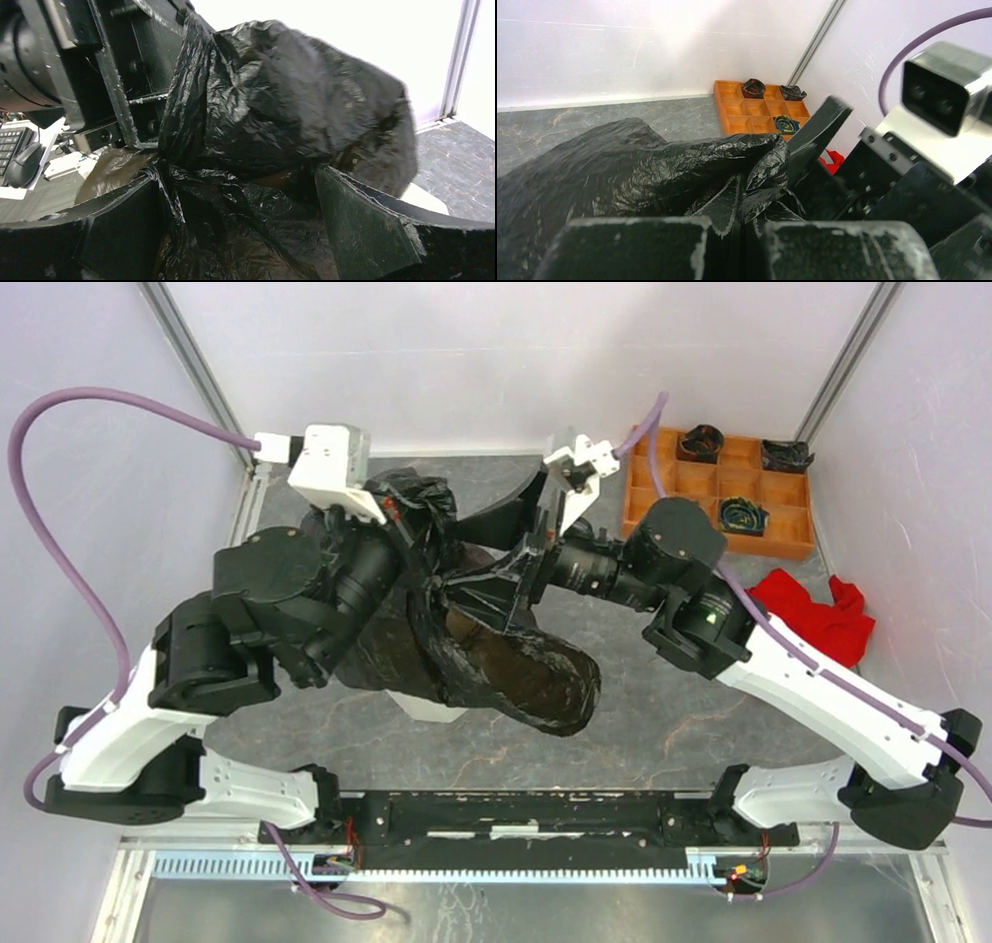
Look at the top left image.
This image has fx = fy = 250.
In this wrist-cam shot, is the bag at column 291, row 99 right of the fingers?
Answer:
Yes.
